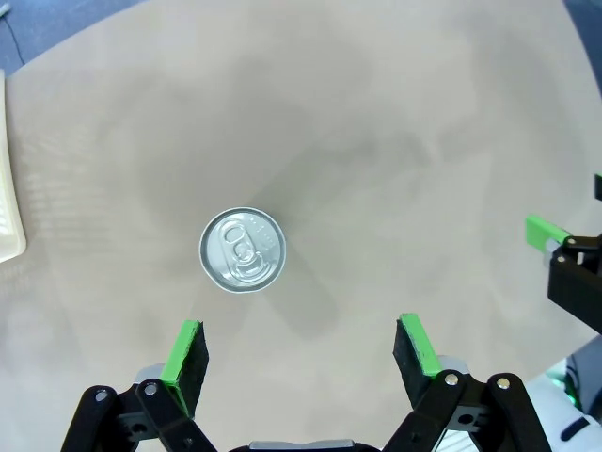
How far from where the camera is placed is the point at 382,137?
0.331m

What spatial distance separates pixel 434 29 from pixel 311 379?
0.419m

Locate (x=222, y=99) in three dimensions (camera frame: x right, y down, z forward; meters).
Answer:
(-0.077, -0.132, 0.316)

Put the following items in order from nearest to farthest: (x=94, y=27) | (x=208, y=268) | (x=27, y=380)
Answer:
(x=208, y=268), (x=94, y=27), (x=27, y=380)

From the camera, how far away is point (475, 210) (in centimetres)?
34.6

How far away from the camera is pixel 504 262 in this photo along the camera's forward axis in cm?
35.5

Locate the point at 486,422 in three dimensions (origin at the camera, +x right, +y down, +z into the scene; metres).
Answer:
(0.058, 0.059, 0.083)

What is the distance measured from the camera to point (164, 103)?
312mm

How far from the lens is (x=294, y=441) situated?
35.9cm

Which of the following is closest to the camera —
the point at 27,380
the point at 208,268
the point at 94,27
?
the point at 208,268

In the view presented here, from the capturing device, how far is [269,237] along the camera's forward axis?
20.2cm

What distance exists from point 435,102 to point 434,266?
0.586ft

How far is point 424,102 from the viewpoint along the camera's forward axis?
0.331m

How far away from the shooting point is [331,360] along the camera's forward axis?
350mm

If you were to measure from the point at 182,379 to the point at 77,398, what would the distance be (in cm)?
38.0

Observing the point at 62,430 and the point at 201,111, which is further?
the point at 62,430

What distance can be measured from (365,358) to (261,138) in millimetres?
256

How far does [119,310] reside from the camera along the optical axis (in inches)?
12.98

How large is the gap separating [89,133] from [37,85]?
0.379 ft

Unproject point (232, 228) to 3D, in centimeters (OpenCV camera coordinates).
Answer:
(-4.0, -0.2, 19.9)

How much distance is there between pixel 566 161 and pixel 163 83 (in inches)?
19.81

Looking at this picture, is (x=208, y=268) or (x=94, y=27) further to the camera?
(x=94, y=27)

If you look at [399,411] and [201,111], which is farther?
[399,411]
